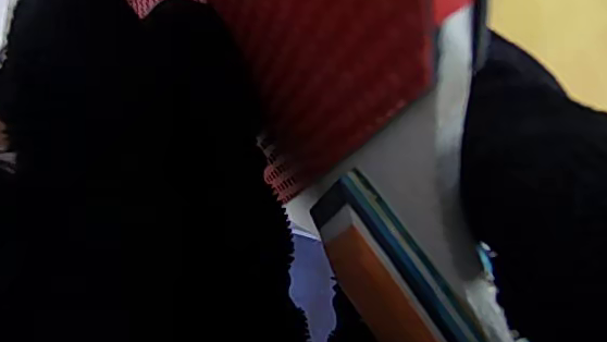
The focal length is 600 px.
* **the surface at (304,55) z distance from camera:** 88 millimeters.
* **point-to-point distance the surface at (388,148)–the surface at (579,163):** 24 millimeters.
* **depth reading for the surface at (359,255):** 92 millimeters.
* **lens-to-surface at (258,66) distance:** 100 millimeters.
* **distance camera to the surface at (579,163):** 67 millimeters.
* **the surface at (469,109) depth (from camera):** 78 millimeters.
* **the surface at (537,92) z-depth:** 77 millimeters.
